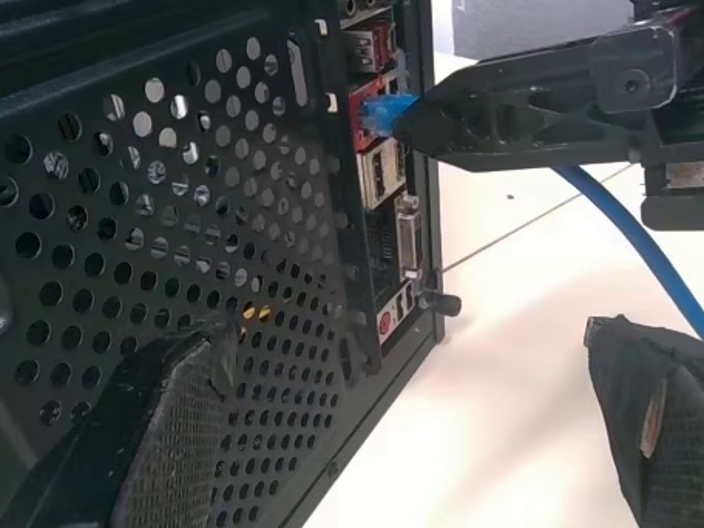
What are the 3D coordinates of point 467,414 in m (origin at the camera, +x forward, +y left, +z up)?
(0.249, -0.047, -0.062)

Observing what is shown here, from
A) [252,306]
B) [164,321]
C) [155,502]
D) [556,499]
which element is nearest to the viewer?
[155,502]

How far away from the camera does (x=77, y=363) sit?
124 mm

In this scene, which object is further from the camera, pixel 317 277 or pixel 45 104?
pixel 317 277

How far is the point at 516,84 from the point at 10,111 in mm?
109

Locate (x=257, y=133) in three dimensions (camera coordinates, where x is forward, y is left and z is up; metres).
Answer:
(0.160, 0.024, 0.033)

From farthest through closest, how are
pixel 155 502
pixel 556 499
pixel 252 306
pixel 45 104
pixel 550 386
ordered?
pixel 550 386 → pixel 556 499 → pixel 252 306 → pixel 45 104 → pixel 155 502

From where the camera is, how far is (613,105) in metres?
0.13

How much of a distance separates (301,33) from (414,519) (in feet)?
0.53

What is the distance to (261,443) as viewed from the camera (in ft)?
0.61

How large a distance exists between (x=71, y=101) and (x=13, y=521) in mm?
82

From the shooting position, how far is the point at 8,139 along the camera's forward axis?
0.350 ft

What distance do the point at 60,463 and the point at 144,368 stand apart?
21 mm

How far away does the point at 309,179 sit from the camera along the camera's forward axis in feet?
0.59

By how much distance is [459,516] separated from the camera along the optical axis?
0.681ft

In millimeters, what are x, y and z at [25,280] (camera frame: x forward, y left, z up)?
(112, 60, -3)

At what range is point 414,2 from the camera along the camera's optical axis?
207mm

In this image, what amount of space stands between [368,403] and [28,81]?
0.562 feet

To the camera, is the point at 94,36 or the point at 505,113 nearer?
the point at 94,36

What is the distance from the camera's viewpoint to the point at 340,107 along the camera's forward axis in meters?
0.18

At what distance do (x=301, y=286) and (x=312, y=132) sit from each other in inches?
1.82

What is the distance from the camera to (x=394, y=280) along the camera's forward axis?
242 millimetres
